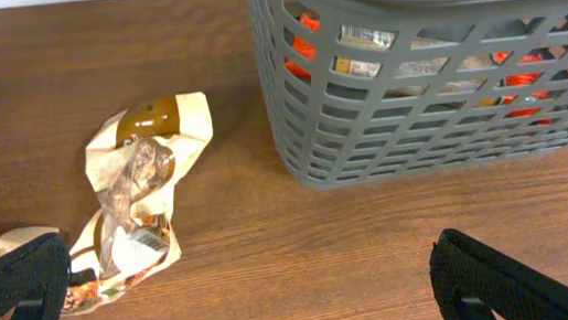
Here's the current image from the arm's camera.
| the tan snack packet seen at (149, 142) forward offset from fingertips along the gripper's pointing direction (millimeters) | 224 |
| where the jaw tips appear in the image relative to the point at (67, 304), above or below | above |
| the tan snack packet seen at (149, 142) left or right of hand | left |
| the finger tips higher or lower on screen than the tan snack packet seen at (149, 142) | lower |
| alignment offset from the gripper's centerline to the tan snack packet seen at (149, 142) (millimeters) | 103 to the left and 89 down |
